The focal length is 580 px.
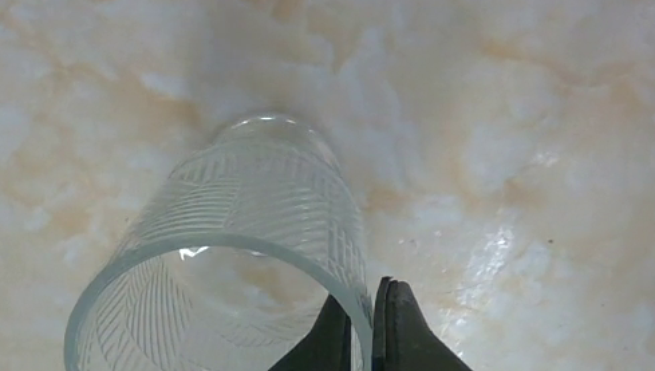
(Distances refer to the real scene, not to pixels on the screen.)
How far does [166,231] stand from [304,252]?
0.095ft

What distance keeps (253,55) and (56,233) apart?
10.7cm

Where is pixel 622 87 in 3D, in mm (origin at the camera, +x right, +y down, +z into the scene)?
(115, -38, 219)

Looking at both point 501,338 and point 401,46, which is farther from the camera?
point 501,338

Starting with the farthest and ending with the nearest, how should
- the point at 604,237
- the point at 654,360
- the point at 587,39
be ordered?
the point at 654,360, the point at 604,237, the point at 587,39

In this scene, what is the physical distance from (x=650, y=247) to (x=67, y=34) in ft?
0.811

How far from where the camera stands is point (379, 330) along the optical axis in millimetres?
110

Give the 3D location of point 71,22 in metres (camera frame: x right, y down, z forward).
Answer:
(-0.088, -0.057, 0.212)

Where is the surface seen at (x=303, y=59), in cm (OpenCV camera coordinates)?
(-0.8, -4.6, 21.6)

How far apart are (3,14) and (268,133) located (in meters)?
0.098

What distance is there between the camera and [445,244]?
0.241 meters

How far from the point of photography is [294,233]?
125mm

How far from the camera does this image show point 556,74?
0.714 feet

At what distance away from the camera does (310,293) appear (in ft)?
0.802

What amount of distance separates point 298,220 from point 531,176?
0.134m

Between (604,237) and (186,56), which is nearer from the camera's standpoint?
(186,56)

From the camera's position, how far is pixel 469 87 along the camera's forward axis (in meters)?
0.219

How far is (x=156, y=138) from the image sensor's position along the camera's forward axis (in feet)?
0.740

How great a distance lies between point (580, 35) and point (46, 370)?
0.863 ft

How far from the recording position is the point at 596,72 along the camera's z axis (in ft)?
0.713

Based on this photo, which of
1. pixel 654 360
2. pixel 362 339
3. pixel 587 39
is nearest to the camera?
pixel 362 339

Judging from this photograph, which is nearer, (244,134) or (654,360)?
(244,134)

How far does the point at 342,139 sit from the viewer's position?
22.6 cm
